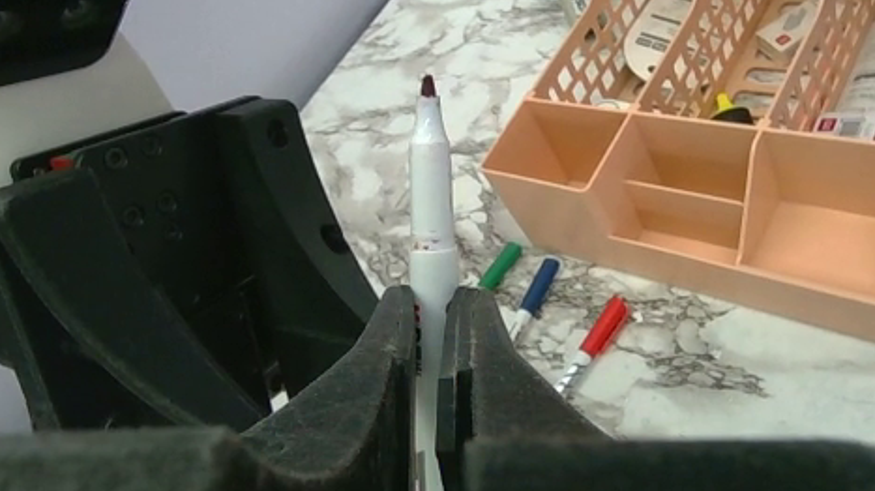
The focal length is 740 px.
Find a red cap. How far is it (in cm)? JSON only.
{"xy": [613, 315], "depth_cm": 45.8}
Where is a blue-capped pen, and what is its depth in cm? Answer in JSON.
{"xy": [548, 272], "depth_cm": 50.2}
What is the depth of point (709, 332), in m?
0.433
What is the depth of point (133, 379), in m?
0.153
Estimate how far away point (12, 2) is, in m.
0.148
